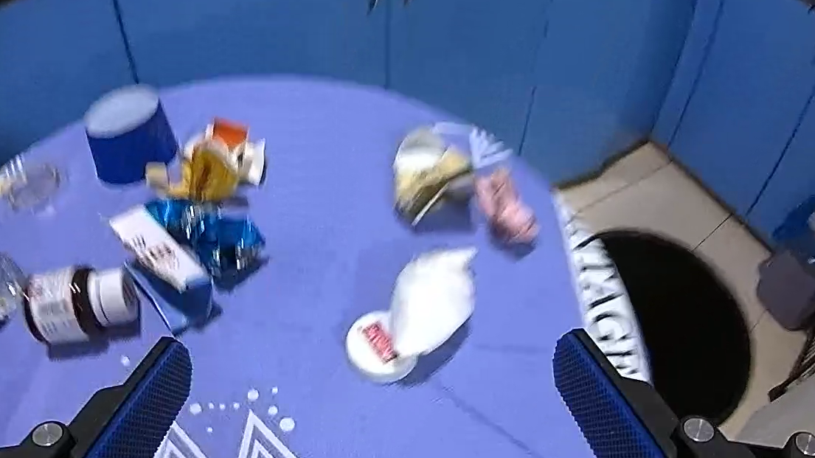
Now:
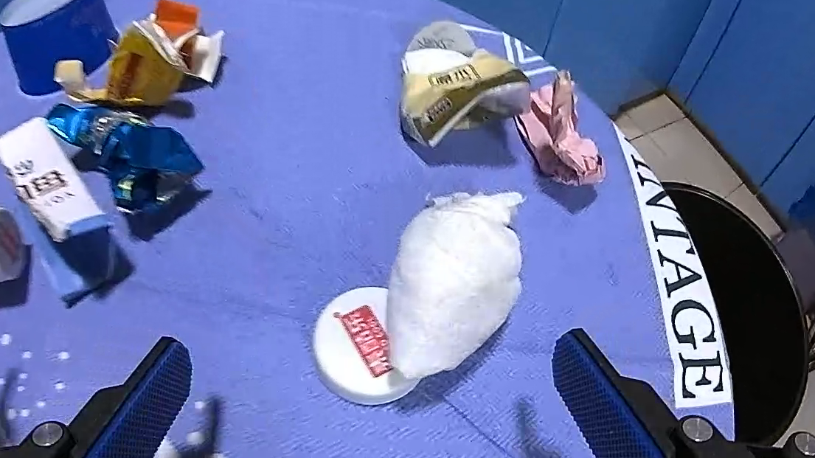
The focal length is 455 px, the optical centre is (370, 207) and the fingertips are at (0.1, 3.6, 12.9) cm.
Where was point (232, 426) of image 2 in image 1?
[296, 400]
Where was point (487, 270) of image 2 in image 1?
[448, 294]
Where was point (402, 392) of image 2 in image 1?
[403, 374]
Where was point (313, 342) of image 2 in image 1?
[345, 346]
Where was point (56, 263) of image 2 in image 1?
[166, 307]
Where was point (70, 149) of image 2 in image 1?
[168, 230]
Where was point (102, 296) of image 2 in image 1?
[200, 328]
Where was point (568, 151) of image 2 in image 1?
[508, 218]
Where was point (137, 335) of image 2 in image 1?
[228, 351]
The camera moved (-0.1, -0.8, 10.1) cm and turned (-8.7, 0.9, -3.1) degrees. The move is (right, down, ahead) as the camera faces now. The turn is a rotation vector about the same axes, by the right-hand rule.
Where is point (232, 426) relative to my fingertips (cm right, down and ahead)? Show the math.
Same point in image 1: (296, 400)
Lens distortion: large, but it mostly cancels out here
Without the rotation = (296, 400) rotated by (8.7, -0.9, 3.1) degrees = (284, 319)
Parallax in y = 319 − 426 = -107 px
Pixels from centre = 319 − 207 = 112 px
Depth = (focal length × move down − pixels from centre × move ahead) ÷ parallax = (455 × (-0.8) − 112 × 10.1) ÷ (-107) = (-364 − 1131.2) ÷ (-107) = -1495.2 ÷ (-107) = 14.0 cm
Right of the camera ≈ -4.8 cm
Down from the camera ≈ 7.7 cm
Offset = (right, down, depth) − fingertips = (-4.8, 7.7, 14.0) − (0.1, 3.6, 12.9) = (-4.9, 4.1, 1.1) cm
Between the fingers? no
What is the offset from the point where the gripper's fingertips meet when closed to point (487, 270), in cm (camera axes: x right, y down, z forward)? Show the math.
Same point in image 1: (448, 294)
Lens distortion: small
Without the rotation = (448, 294) rotated by (8.7, -0.9, 3.1) degrees = (436, 228)
Parallax in x = 436 − 487 = -51 px
Pixels from centre = 436 − 370 = 66 px
Depth = (focal length × move right − pixels from centre × move ahead) ÷ parallax = (455 × (-0.1) − 66 × 10.1) ÷ (-51) = (-45.5 − 666.6) ÷ (-51) = -712.1 ÷ (-51) = 14.0 cm
Right of the camera = (x − centre x) × depth ÷ focal length = (487 − 370) × 14.0 ÷ 455 = 3.6 cm
Down from the camera = (y − centre y) × depth ÷ focal length = (270 − 207) × 14.0 ÷ 455 = 1.9 cm
Offset = (right, down, depth) − fingertips = (3.6, 1.9, 14.0) − (0.1, 3.6, 12.9) = (3.5, -1.7, 1.1) cm
Between the fingers? maybe
